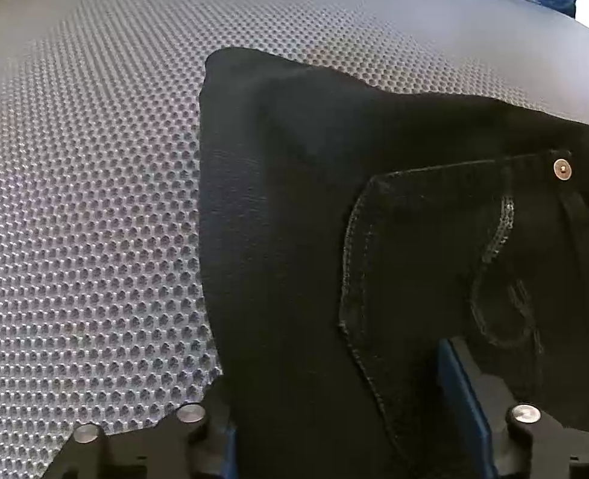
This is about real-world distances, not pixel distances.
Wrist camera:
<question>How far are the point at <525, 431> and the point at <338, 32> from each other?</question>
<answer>25.9 cm</answer>
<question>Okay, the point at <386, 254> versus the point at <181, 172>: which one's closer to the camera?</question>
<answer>the point at <386, 254></answer>
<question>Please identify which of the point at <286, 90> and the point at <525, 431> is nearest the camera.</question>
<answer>the point at <525, 431></answer>
